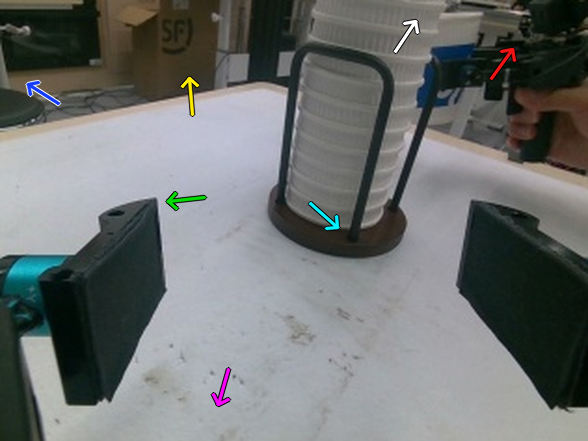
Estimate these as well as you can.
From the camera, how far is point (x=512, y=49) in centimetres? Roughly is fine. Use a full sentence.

Along the camera's viewing axis, point (x=512, y=49) is 37 cm out.

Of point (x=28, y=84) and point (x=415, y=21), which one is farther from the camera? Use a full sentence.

Of point (x=415, y=21) and point (x=28, y=84), the more distant from the viewpoint is point (x=28, y=84).

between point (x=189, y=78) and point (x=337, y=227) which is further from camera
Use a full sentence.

Of point (x=189, y=78) and point (x=337, y=227), the one farther from the camera is point (x=189, y=78).

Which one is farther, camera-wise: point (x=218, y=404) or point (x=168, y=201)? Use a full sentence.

Checking point (x=218, y=404) against point (x=168, y=201), the farther from the camera turns out to be point (x=168, y=201).

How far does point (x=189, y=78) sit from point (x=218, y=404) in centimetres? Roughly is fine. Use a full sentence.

The straight-line distance between point (x=218, y=404) and point (x=189, y=78) is 258 cm.

